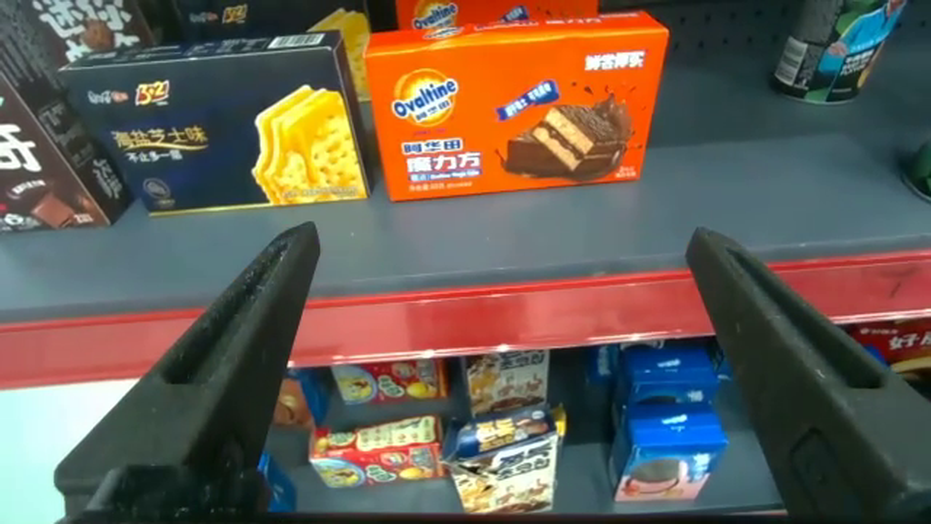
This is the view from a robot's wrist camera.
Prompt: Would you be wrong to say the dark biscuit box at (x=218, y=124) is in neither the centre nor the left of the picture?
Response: yes

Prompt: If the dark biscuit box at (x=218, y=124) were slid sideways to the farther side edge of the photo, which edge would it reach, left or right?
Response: right

